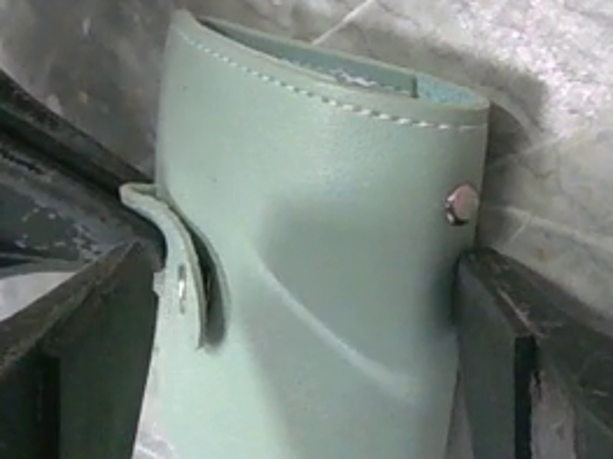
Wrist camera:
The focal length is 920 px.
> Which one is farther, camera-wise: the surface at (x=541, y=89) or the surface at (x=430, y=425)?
surface at (x=430, y=425)
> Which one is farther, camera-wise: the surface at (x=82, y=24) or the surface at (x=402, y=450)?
surface at (x=82, y=24)
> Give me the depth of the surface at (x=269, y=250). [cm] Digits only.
15.7
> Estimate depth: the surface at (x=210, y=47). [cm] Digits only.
16.1
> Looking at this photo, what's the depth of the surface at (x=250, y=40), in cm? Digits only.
17.2
